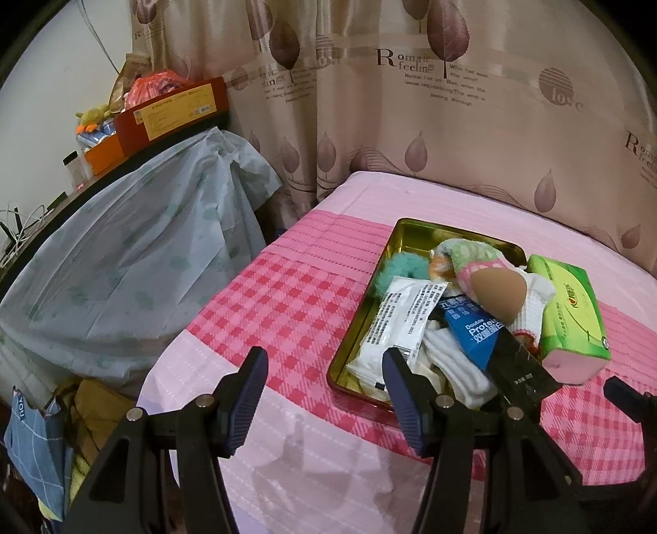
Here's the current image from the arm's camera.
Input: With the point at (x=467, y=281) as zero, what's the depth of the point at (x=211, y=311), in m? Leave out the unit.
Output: 0.094
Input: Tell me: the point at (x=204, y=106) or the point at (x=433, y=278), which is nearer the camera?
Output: point at (x=433, y=278)
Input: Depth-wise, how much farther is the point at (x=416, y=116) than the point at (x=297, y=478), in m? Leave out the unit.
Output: 0.255
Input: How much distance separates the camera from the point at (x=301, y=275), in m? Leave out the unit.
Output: 0.325
